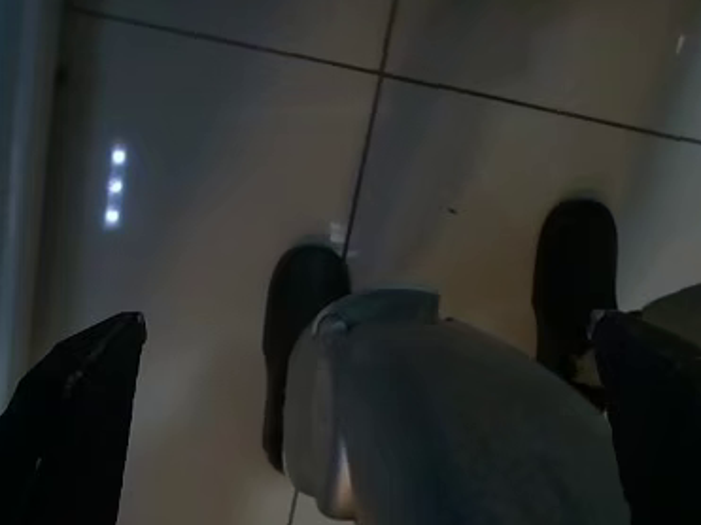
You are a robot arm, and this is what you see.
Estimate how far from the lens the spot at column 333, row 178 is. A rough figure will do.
~0.61 m.
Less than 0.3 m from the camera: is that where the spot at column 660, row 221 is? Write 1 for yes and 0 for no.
0
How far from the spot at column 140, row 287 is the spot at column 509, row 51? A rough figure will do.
~0.35 m.
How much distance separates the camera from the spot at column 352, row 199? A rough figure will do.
~0.62 m.
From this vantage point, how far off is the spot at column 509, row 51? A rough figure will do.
~0.62 m.
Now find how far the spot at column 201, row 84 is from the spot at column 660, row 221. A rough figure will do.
~0.39 m.
